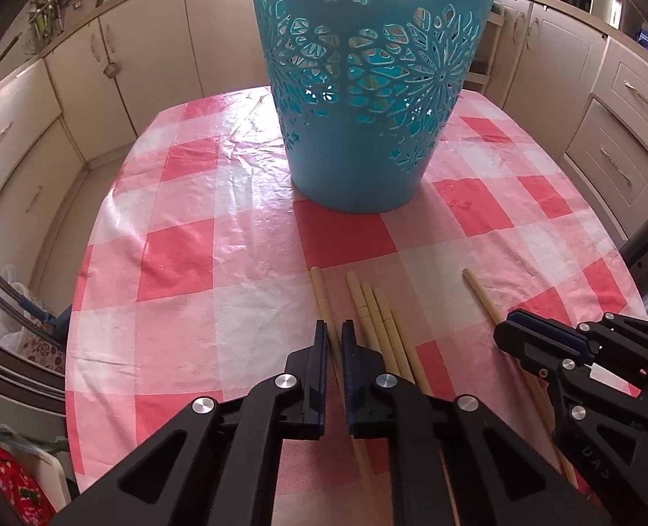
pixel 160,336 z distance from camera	132 millimetres
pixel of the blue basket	362,153
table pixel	194,223
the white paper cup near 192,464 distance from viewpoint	not in view
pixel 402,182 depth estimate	164 millimetres
